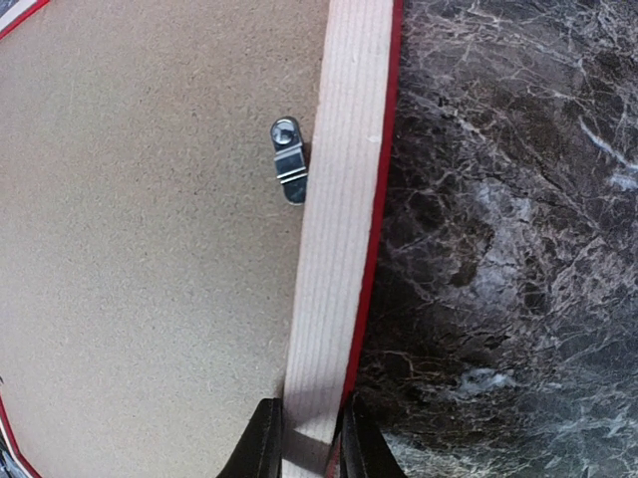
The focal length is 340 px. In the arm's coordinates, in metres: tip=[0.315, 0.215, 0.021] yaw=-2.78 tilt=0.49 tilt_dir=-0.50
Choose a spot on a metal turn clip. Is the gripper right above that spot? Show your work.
Metal turn clip: at (289, 159)
Going straight down, the gripper lands at: (311, 412)
Gap right in the picture ≈ -0.006 m
Gap up in the picture ≈ 0.073 m
Picture right, in the arm's axes = (cos(yaw), sin(yaw)) = (cos(-2.78), sin(-2.78)) = (-0.935, -0.354)
Picture up, in the arm's axes = (-sin(yaw), cos(yaw)) = (0.354, -0.935)
Move = gap right * picture right + gap up * picture up = -0.006 * (-0.935, -0.354) + 0.073 * (0.354, -0.935) = (0.031, -0.066) m
New position = tip + move = (0.315, 0.215) + (0.031, -0.066) = (0.346, 0.149) m
Distance to move = sqrt(0.031^2 + (-0.066)^2) = 0.073 m
Lined up (within 0.02 m)? 0.073 >= 0.02, so no
